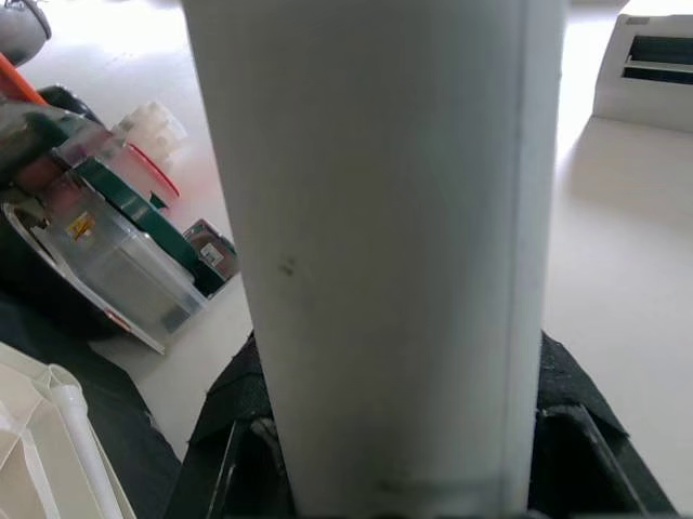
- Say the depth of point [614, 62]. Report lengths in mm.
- Approximately 813 millimetres.
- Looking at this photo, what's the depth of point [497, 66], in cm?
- I'd estimate 4 centimetres.
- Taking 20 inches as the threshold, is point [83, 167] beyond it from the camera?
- Yes
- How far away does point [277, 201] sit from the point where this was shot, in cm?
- 5 centimetres from the camera.
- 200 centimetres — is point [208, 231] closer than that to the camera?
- Yes
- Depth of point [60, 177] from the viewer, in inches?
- It's about 39 inches away.
